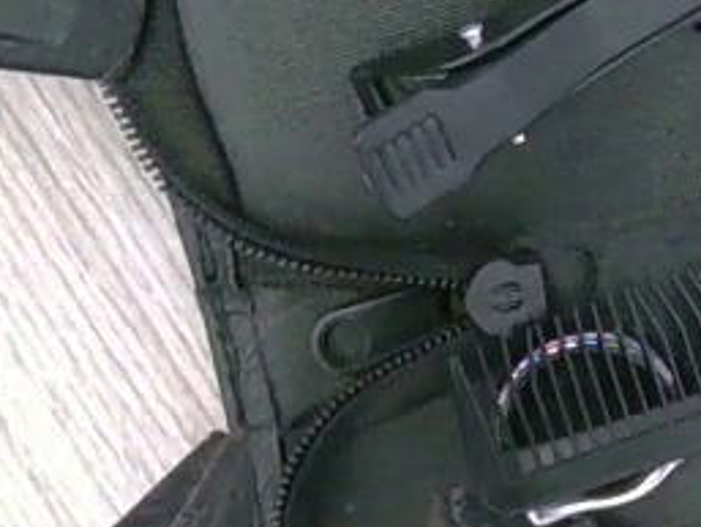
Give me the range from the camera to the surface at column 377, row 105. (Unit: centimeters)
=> Approximately 17.1 cm.
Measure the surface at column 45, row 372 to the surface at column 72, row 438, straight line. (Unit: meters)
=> Approximately 0.011 m.
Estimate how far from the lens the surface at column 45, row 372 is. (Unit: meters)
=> Approximately 0.186 m.
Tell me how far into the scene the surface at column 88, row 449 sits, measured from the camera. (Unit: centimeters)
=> Approximately 18.6 cm.
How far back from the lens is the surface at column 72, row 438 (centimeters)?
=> Approximately 18.6 cm.
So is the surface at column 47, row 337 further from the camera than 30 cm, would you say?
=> Nope.
